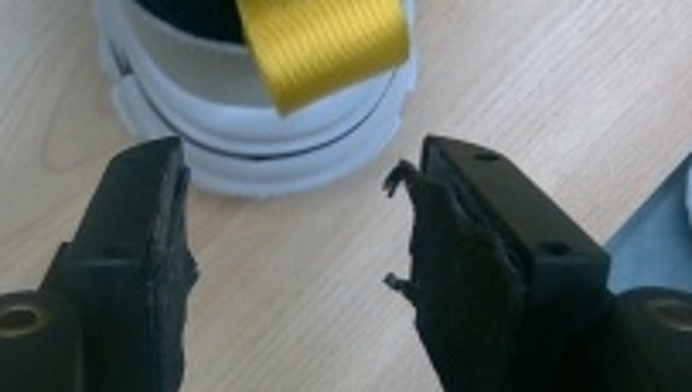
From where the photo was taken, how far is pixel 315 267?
0.207 m

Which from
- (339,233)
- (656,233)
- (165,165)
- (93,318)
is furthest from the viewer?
(656,233)

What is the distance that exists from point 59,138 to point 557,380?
152 mm

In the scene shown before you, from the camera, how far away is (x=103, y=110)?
7.69 inches

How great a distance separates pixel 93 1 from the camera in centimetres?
19.1

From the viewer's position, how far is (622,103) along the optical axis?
0.726 ft

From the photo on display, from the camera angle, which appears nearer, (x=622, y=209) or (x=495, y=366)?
(x=495, y=366)

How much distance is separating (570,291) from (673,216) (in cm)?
23.1

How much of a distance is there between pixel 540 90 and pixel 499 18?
2.3cm

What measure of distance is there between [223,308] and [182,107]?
0.066 metres

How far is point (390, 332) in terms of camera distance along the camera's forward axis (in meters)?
0.211

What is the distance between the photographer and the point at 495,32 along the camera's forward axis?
21.4 centimetres

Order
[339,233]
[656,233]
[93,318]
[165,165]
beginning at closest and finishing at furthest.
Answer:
[93,318]
[165,165]
[339,233]
[656,233]

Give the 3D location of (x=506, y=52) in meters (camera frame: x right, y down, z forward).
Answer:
(0.044, -0.040, 0.215)

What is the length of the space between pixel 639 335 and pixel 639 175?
0.517 feet

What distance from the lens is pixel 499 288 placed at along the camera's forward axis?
0.086 m

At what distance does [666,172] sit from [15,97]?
184 mm

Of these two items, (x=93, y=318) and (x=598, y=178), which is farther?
(x=598, y=178)

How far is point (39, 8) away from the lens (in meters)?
0.192

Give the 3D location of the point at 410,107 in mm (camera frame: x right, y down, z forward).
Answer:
(17, -24, 210)

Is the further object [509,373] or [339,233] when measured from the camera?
[339,233]

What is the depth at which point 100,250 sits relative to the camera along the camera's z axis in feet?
0.261

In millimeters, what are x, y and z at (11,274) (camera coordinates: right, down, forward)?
(-91, 21, 192)
